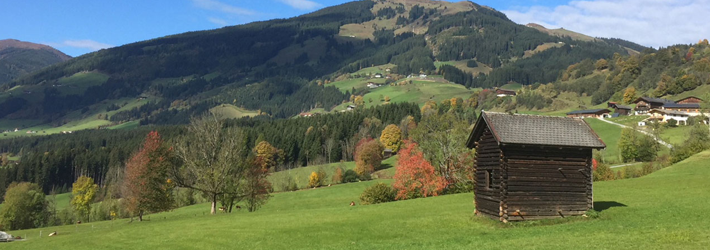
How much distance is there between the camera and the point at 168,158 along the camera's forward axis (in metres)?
62.0

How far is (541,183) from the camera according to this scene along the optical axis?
3156 cm

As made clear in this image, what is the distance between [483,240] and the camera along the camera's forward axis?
2720 cm

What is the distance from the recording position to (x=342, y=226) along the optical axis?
3589 cm

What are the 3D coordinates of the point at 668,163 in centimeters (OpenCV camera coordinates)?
(5056, 616, 7625)

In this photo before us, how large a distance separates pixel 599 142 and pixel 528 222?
801 centimetres

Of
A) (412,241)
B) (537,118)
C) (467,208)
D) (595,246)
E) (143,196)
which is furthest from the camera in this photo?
(143,196)

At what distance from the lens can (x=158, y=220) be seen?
60921mm

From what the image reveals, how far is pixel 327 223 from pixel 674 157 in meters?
63.0

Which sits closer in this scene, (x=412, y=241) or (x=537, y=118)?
(x=412, y=241)

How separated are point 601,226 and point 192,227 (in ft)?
103

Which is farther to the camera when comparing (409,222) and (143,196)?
(143,196)

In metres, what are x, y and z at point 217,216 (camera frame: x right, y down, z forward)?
(-15.03, 9.97, 51.86)

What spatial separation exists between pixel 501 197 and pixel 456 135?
122 feet

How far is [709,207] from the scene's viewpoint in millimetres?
31352

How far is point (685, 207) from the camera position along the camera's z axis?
32247 millimetres

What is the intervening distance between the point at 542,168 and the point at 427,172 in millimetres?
32382

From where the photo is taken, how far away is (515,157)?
3152cm

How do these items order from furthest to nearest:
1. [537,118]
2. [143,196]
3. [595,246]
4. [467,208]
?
[143,196] > [467,208] > [537,118] > [595,246]

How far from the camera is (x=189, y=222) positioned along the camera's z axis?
4509 centimetres

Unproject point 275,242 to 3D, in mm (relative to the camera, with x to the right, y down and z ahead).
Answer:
(-5257, 7787, 31370)

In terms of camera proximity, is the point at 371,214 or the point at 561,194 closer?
the point at 561,194

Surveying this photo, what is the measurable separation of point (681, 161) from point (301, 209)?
5414 cm
